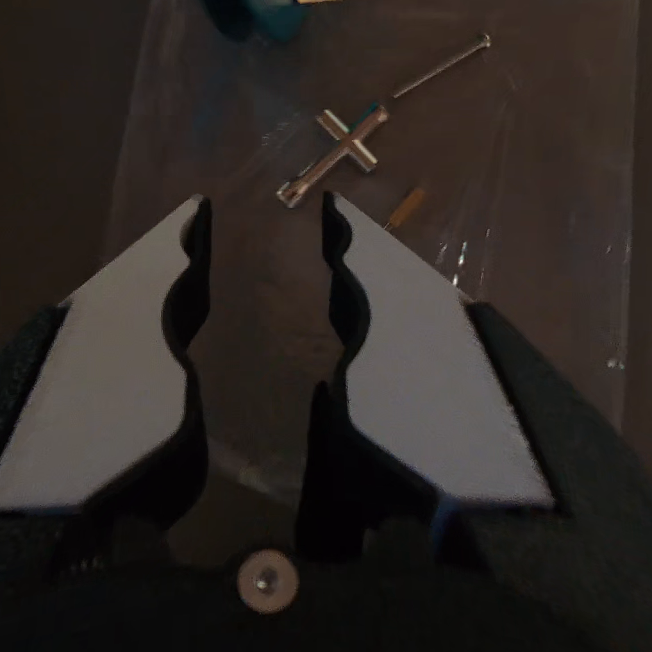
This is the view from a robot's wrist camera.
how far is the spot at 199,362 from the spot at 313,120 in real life The distance is about 94mm.
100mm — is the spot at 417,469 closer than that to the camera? yes
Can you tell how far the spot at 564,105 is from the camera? 173mm.
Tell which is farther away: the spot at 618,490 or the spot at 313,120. The spot at 313,120.
